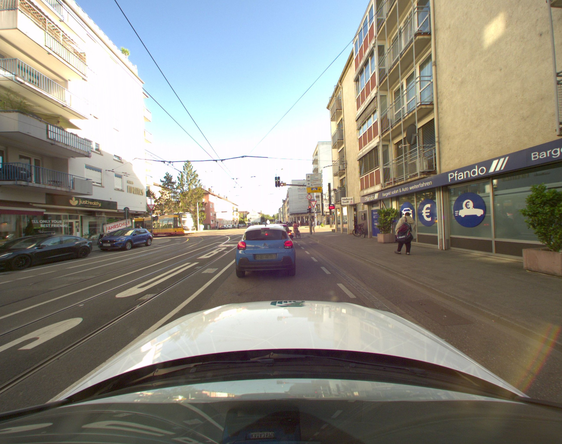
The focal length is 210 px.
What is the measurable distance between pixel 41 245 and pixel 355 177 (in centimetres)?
1918

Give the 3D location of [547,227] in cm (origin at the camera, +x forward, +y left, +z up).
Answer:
(459, -572, -15)

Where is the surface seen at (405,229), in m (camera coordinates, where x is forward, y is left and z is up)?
(7.53, -4.34, -0.29)

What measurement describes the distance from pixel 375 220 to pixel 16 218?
22.4 m

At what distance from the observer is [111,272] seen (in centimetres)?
732

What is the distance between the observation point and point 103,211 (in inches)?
732

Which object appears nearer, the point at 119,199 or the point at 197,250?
the point at 197,250

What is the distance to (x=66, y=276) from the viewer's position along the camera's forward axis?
22.5 ft

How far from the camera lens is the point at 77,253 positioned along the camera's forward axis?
11682 mm

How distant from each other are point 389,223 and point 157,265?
1121 cm

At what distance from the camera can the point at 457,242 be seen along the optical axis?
7710mm

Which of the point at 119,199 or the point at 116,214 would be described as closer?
the point at 119,199

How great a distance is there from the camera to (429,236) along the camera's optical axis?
360 inches

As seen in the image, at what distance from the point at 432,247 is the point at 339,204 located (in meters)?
12.8

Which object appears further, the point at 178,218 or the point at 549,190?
the point at 178,218

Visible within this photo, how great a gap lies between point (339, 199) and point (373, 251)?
10998 millimetres

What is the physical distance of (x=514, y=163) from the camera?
5.31m

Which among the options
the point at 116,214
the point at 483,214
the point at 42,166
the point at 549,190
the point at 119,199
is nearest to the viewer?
the point at 549,190

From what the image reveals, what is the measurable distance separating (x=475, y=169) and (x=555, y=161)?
5.43 feet

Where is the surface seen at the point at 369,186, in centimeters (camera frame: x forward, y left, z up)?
(1323, -529, 212)

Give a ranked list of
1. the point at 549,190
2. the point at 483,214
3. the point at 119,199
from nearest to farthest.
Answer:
the point at 549,190
the point at 483,214
the point at 119,199

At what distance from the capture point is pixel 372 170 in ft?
41.9

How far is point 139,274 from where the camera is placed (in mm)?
6745
